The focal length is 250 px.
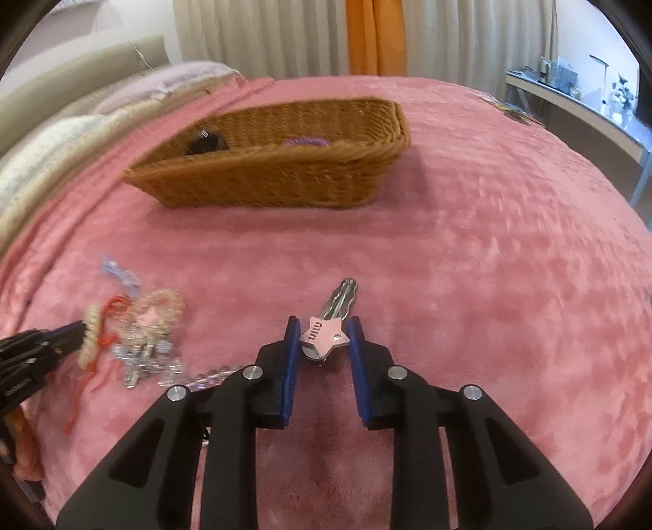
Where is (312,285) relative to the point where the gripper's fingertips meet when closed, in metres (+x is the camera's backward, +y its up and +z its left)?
(-0.020, 0.024, 0.009)

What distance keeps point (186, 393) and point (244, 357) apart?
60mm

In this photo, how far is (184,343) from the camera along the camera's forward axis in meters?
0.127

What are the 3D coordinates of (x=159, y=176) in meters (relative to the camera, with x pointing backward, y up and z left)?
(-0.175, 0.077, 0.144)

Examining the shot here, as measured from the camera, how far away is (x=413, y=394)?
2.55 inches

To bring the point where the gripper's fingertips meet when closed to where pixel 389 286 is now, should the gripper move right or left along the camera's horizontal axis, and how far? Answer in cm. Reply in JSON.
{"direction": "right", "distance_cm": 3.7}

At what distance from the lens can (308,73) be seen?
1.505 metres

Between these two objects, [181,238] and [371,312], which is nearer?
[371,312]

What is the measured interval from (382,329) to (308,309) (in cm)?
4.2

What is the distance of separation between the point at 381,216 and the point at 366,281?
2.54 inches

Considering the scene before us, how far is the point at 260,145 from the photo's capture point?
310 millimetres

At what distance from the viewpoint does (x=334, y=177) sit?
0.545ft

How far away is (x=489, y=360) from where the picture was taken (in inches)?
4.12

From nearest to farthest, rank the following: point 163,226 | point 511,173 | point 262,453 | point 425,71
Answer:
1. point 262,453
2. point 163,226
3. point 511,173
4. point 425,71

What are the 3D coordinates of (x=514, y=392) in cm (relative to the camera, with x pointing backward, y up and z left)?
(-8.9, -6.5, -9.7)

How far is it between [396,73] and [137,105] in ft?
5.664

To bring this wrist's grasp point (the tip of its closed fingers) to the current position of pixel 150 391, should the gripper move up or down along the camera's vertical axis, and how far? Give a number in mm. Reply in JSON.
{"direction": "down", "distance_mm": 36}

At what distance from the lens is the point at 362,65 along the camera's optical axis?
4.679 feet

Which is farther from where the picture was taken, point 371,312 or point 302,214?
point 302,214

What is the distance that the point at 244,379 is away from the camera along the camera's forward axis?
7.3 cm

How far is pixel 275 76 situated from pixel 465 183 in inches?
78.53

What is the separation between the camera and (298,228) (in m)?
0.188

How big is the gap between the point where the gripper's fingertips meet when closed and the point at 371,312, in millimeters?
27

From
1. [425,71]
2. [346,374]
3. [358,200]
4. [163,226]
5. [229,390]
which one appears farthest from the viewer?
[425,71]

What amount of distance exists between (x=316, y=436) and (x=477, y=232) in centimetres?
17.7

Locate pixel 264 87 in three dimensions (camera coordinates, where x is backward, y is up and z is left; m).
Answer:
(-0.916, 0.814, 0.278)
